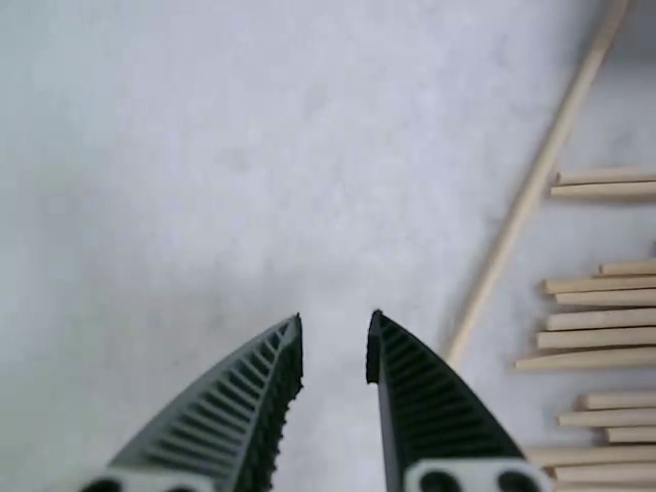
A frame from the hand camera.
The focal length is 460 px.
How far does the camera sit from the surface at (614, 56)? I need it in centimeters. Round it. 17
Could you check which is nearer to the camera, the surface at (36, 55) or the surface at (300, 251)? surface at (300, 251)
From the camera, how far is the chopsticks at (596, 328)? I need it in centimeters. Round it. 16
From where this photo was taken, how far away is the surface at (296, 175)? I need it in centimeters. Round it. 18
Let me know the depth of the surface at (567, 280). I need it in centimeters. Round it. 16
